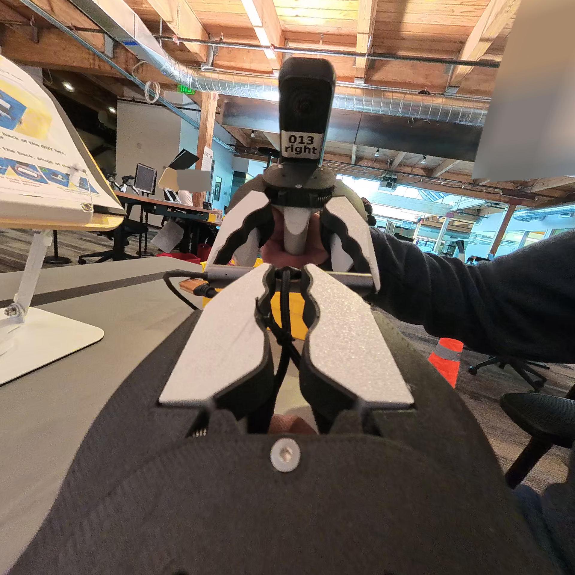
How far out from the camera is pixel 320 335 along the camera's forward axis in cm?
8.2

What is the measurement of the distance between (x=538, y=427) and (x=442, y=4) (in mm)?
4066

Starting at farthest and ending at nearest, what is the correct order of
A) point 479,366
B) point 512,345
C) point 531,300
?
1. point 479,366
2. point 512,345
3. point 531,300

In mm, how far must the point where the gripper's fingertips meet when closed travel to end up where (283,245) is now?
137

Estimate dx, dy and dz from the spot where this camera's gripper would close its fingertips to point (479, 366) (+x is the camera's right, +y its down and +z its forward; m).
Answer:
(1.653, 0.690, 1.936)

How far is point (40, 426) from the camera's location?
0.208 m

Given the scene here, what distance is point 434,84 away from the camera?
329.6 cm

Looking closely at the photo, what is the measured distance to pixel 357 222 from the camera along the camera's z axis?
19.8 centimetres

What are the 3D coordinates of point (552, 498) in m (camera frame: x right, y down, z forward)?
(0.230, 0.183, 0.209)

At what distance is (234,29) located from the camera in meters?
3.533

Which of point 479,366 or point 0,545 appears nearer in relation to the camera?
point 0,545

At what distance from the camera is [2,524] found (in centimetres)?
14.7

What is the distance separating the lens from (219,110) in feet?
15.288

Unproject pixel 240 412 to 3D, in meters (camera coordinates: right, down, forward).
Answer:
(-0.014, 0.036, 0.070)

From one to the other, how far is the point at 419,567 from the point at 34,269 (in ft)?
1.435

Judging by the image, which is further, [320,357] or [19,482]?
[19,482]

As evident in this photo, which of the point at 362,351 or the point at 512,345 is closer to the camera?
the point at 362,351

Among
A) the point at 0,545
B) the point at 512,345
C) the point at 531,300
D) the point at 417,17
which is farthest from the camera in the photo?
the point at 417,17

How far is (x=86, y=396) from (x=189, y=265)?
638 mm

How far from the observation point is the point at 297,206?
0.774 ft

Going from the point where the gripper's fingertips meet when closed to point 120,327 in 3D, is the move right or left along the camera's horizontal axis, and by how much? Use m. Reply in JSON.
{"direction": "left", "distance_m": 0.263}

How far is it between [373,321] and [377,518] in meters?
0.056

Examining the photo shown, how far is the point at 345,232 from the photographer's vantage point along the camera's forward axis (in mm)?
197

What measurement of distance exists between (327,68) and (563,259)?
337 mm

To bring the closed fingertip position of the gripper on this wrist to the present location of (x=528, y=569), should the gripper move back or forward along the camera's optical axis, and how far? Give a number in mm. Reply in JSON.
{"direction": "back", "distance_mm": 104}

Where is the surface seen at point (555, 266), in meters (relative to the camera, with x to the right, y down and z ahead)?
(0.320, -0.025, 0.287)

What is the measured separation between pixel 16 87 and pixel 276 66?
444.0cm
